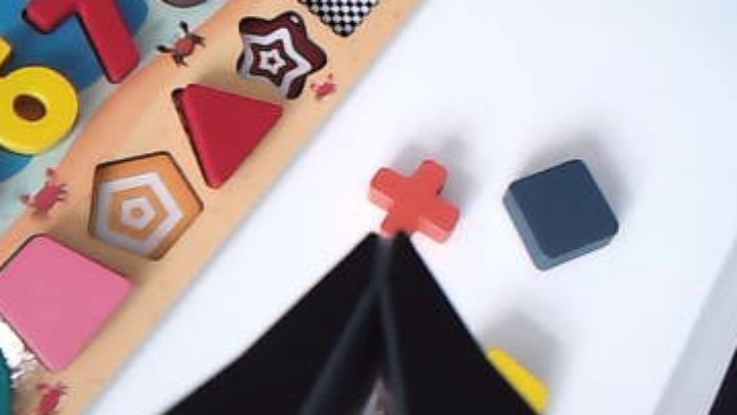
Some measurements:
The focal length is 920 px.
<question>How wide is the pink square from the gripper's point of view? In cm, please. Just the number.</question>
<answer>4.1</answer>
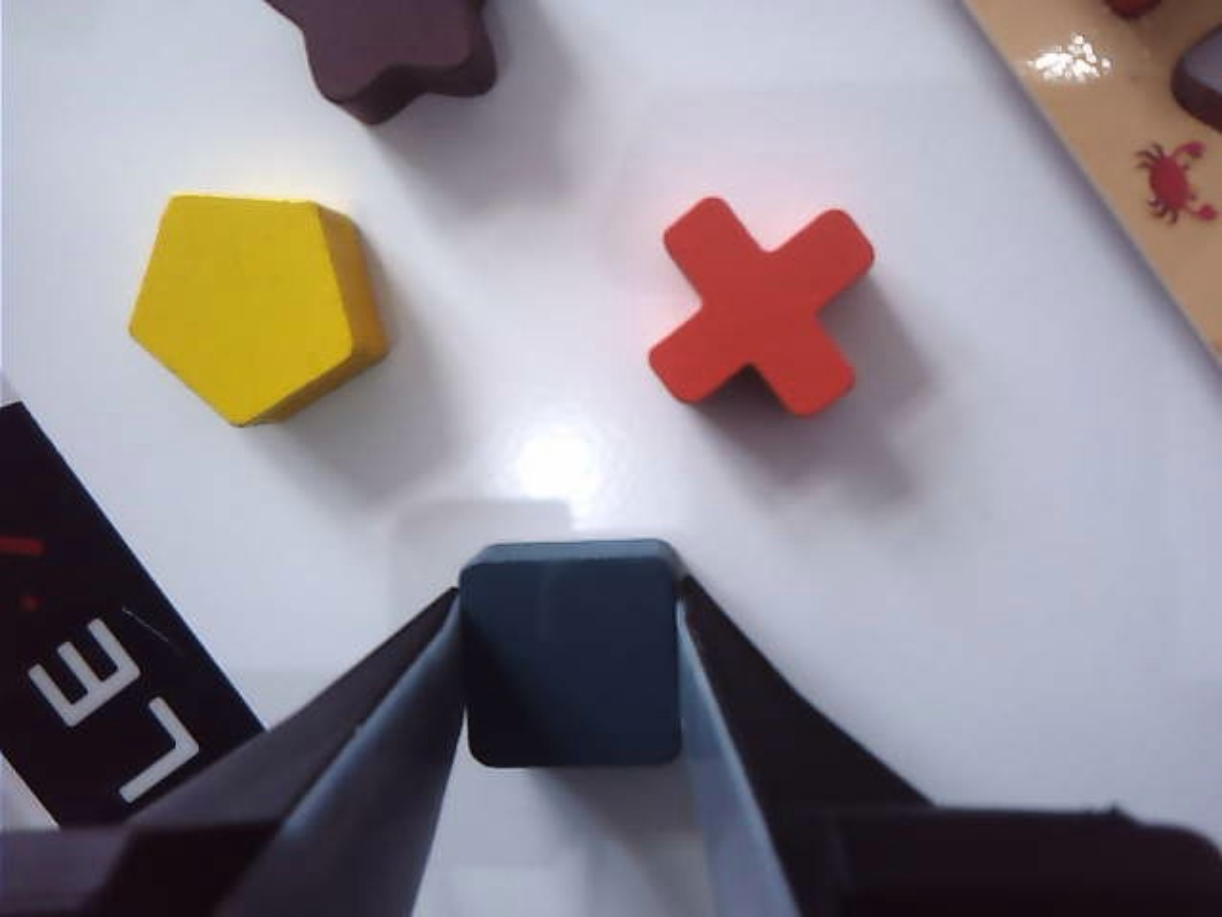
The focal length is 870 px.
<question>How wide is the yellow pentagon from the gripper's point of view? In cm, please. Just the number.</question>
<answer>3.6</answer>
